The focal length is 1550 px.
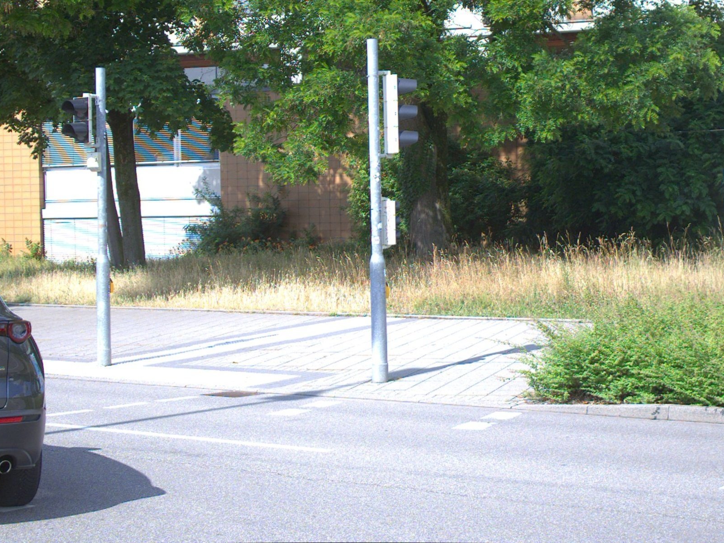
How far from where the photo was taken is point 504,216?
36944mm

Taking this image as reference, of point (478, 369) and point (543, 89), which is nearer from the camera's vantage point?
point (478, 369)

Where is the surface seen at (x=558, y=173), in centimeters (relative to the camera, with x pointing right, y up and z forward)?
(402, 198, 3171)

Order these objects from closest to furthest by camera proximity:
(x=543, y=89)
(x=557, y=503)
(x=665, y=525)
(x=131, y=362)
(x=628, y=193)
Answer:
(x=665, y=525) < (x=557, y=503) < (x=131, y=362) < (x=543, y=89) < (x=628, y=193)

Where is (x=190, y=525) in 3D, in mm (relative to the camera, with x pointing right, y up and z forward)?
(-934, -1371, 8429)

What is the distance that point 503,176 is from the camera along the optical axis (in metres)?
38.1

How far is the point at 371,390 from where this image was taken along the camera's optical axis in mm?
15427

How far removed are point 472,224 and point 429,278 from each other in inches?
381

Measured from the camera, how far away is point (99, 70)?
25452 millimetres

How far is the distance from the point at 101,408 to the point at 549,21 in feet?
47.0

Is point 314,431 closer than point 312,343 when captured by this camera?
Yes

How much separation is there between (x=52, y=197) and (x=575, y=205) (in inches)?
709

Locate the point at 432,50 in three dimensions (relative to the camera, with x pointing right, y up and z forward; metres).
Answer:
(1.12, 3.48, 24.47)

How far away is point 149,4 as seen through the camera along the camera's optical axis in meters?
24.9

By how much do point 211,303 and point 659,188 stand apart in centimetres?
967

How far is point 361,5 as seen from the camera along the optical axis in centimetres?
2384

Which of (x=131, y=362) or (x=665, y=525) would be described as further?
(x=131, y=362)

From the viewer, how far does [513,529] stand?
8.25 m

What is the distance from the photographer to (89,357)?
63.3 feet

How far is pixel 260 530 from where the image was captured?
26.8 ft

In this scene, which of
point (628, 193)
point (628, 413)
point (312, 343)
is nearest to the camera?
point (628, 413)

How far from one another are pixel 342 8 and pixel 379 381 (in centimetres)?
943

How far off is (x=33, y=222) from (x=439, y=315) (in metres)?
24.6
